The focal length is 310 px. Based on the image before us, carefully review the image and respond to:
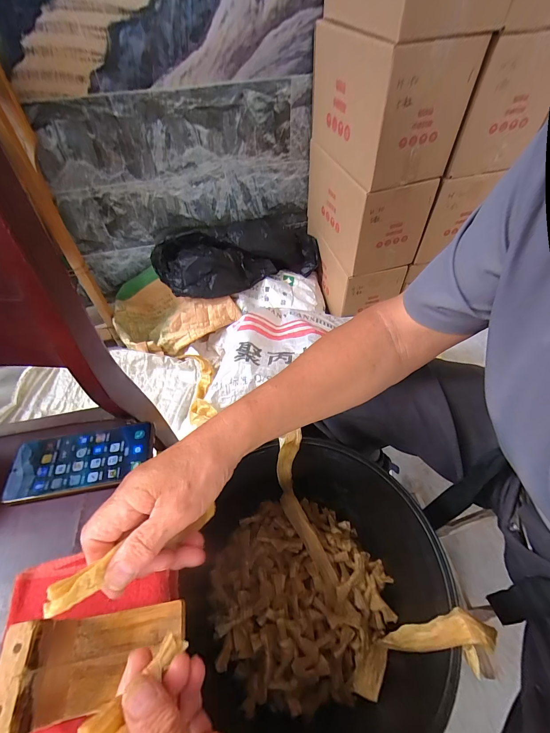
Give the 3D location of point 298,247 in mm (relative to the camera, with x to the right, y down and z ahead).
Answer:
(85, -425, 1114)

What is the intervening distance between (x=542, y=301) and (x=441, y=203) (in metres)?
0.736

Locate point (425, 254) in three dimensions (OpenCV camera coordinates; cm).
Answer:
(45.7, -34.2, 94.7)

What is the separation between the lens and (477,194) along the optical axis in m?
0.835

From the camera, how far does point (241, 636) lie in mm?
457

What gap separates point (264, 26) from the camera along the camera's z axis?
0.911 m

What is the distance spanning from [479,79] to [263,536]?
0.983 meters

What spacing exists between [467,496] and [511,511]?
48 mm

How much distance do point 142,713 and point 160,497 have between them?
0.113 metres

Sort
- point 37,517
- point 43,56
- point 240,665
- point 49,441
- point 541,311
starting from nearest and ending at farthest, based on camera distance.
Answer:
point 541,311 → point 37,517 → point 49,441 → point 240,665 → point 43,56

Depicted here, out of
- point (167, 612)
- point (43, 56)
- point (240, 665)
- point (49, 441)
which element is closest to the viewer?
point (167, 612)

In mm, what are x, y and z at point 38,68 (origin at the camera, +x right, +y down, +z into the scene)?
(-480, -606, 631)

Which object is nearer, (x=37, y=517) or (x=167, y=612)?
(x=167, y=612)

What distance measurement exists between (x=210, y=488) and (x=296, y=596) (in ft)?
1.174

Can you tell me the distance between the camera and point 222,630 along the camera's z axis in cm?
44.3

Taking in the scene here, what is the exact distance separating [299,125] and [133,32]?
0.565 m

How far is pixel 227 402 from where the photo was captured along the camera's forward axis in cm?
68.7

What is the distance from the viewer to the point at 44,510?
35.6 cm

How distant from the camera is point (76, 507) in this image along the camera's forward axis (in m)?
0.359

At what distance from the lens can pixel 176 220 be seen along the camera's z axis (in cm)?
101.9

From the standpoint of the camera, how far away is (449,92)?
0.639 metres

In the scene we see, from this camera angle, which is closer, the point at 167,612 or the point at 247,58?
the point at 167,612

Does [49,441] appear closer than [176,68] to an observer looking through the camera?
Yes
